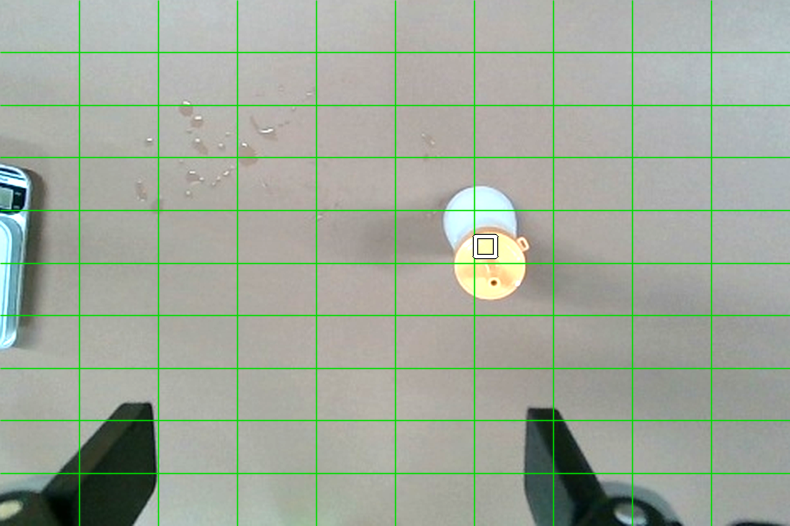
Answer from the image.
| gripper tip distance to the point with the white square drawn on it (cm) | 31.8 |
